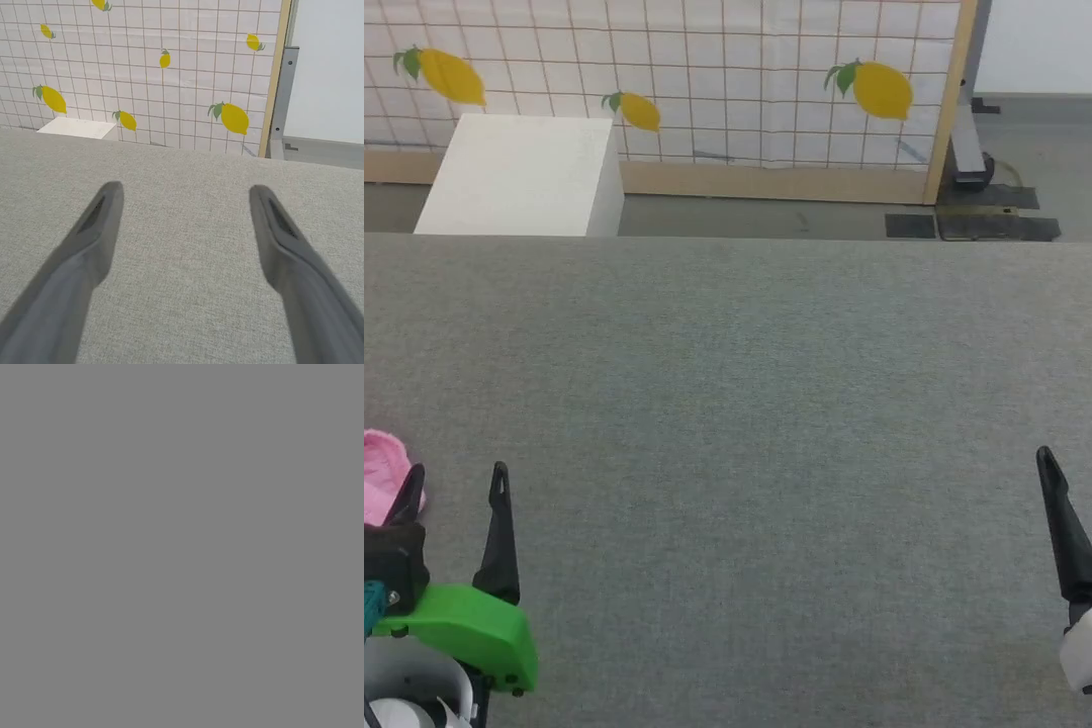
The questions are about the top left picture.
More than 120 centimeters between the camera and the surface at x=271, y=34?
no
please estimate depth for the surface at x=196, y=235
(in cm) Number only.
29.3
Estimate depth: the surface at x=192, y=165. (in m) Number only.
0.393
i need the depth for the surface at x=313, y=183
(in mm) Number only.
372
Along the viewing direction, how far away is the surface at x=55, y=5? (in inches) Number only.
30.8
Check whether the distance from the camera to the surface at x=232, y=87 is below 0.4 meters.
no
